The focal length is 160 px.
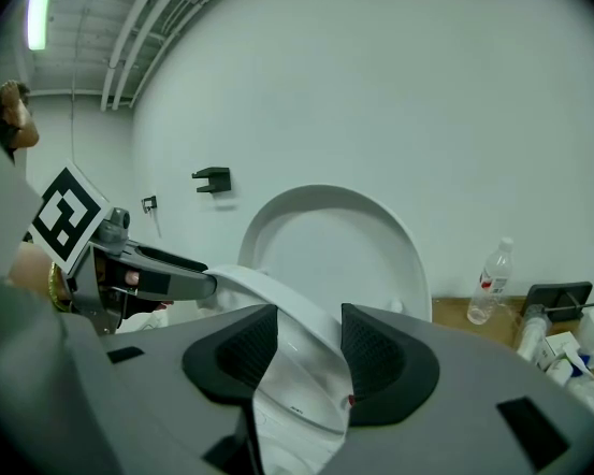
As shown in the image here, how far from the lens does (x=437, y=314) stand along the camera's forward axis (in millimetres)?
316

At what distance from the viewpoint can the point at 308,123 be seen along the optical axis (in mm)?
424

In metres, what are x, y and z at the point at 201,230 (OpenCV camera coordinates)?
(-0.545, -0.034, 0.860)

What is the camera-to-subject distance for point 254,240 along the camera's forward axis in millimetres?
320

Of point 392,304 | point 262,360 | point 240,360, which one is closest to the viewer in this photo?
point 240,360

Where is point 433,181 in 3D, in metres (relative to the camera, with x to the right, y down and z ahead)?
(0.342, -0.139, 0.313)

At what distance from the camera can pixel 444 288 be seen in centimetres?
35.9

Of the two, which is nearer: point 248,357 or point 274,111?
point 248,357

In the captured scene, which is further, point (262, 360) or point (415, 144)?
point (415, 144)

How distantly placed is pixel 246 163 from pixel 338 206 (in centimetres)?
49.6

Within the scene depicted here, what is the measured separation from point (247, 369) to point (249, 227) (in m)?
0.251

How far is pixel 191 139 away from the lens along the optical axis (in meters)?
0.722

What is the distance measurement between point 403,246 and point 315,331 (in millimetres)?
154

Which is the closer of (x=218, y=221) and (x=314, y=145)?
(x=314, y=145)

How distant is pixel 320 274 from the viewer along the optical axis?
26.4 centimetres

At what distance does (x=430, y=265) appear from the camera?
36.9 cm

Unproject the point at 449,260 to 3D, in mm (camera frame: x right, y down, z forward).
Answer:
(416, 71, 338)

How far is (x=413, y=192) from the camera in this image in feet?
1.141

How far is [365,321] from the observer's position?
7.9 cm

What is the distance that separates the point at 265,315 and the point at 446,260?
0.494m

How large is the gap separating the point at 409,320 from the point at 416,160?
41.9 cm

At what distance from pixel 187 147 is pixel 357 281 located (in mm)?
1056

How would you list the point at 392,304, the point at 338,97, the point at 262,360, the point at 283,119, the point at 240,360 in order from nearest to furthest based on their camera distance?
the point at 240,360, the point at 262,360, the point at 392,304, the point at 338,97, the point at 283,119
